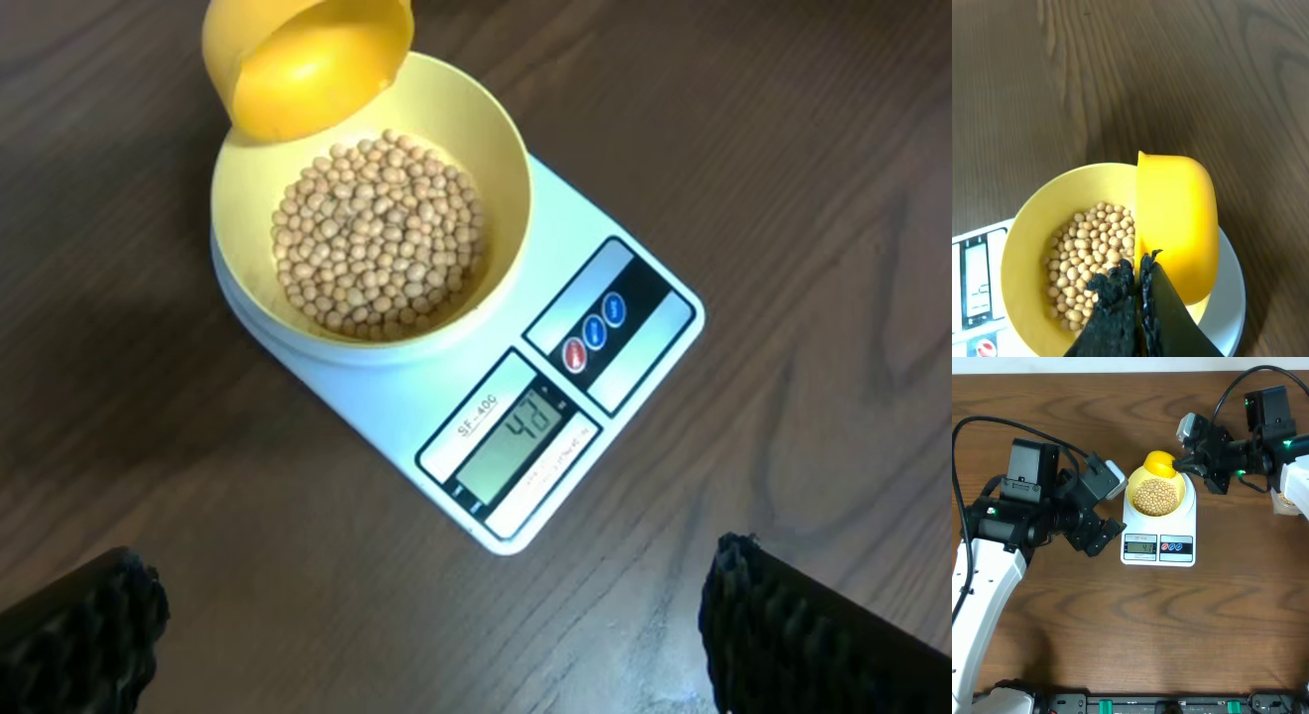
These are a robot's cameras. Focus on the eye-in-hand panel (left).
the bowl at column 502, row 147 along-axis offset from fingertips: 20.3 centimeters.
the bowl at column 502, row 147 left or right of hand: Right.
